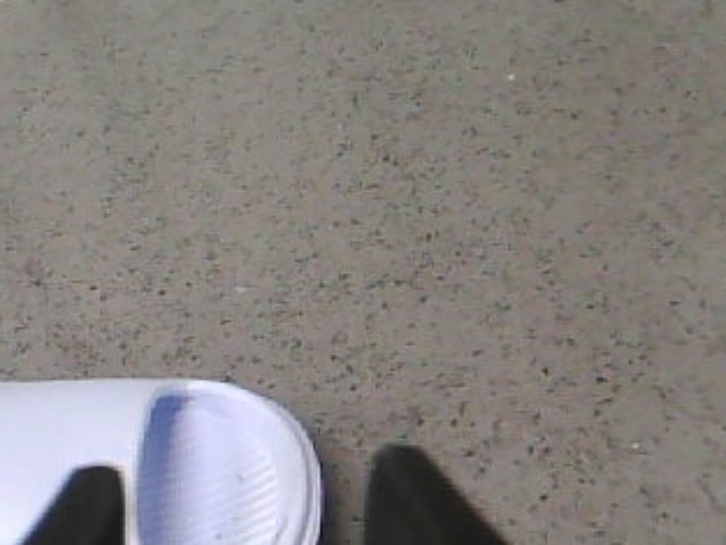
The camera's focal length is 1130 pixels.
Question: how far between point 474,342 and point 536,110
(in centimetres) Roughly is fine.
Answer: ~12 centimetres

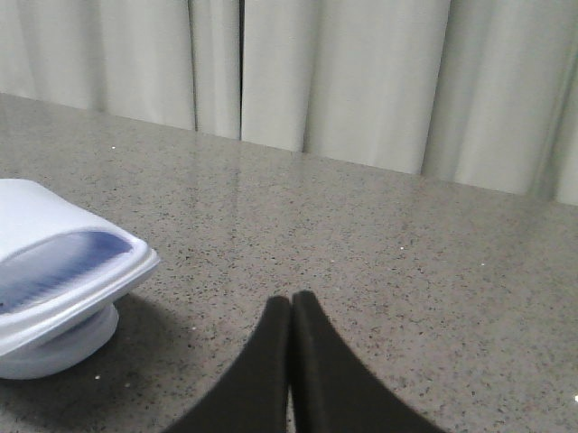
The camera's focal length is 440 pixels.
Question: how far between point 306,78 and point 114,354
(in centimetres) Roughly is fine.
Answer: ~44 centimetres

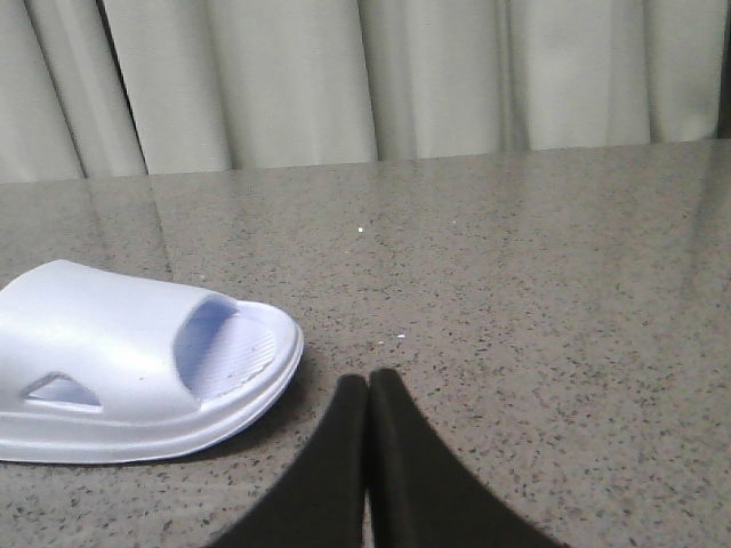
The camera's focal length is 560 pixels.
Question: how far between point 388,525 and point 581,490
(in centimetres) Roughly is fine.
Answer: ~15 centimetres

